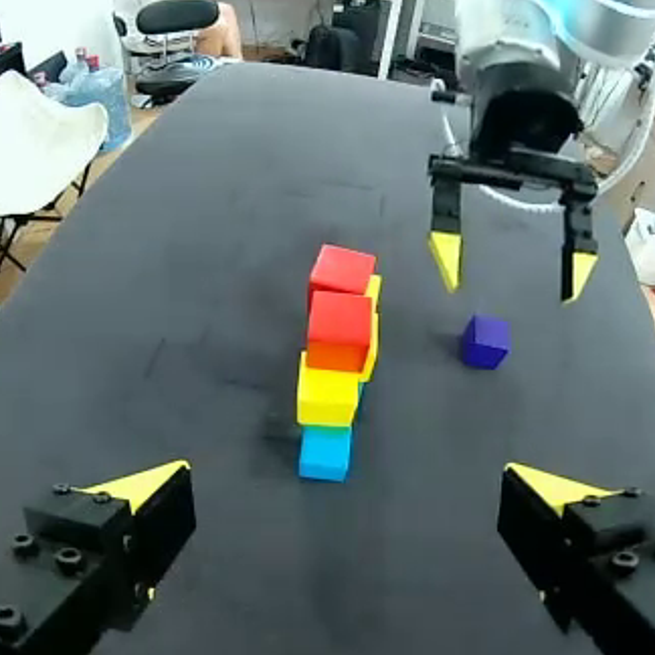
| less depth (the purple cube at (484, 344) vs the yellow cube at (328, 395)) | The yellow cube |
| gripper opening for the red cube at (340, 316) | 3.0 cm |
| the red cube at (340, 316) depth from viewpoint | 21.2 cm |
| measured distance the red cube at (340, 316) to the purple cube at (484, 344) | 15.9 cm |
